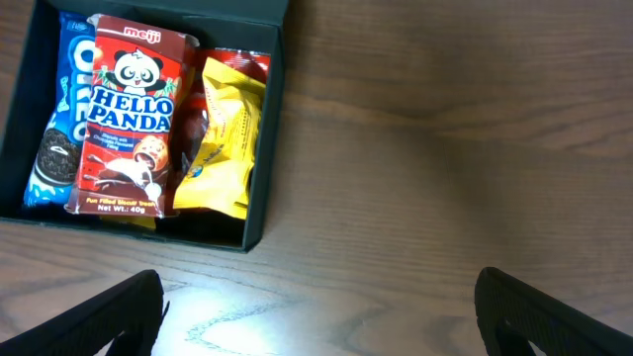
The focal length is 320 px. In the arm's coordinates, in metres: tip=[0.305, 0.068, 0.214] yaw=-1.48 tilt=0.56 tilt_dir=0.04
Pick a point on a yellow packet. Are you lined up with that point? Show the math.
Yellow packet: pixel (212, 188)
Going straight down, the gripper lands at: (306, 242)
Gap right in the picture ≈ -0.069 m
Gap up in the picture ≈ 0.043 m
Picture right, in the arm's axes = (cos(yaw), sin(yaw)) = (cos(-1.48), sin(-1.48)) = (0.091, -0.996)
Picture up, in the arm's axes = (-sin(yaw), cos(yaw)) = (0.996, 0.091)
Move = gap right × picture right + gap up × picture up = -0.069 × (0.091, -0.996) + 0.043 × (0.996, 0.091) = (0.037, 0.073) m
New position = tip + move = (0.305, 0.068) + (0.037, 0.073) = (0.342, 0.141) m
Length of the move = √(0.037² + 0.073²) = 0.082 m
Lined up (within 0.02 m)? 0.082 ≥ 0.02, so no
